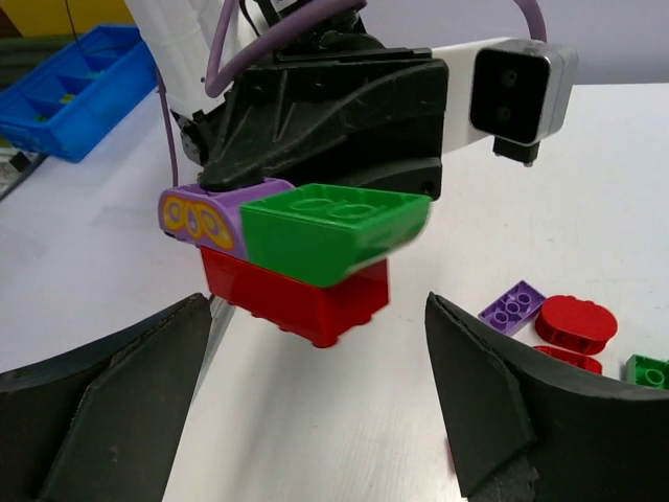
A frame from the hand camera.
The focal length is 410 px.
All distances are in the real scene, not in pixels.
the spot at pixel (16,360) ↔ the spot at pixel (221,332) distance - 266 millimeters.
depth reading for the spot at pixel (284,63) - 199 millimeters.
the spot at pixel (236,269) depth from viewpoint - 137 millimeters.
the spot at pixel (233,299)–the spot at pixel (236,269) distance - 14 millimeters.
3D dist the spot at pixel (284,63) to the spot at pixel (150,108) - 759 millimeters.
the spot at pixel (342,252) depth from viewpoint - 100 millimeters.
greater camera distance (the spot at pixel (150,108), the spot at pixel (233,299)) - The spot at pixel (150,108).
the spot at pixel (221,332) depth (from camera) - 475 millimeters.
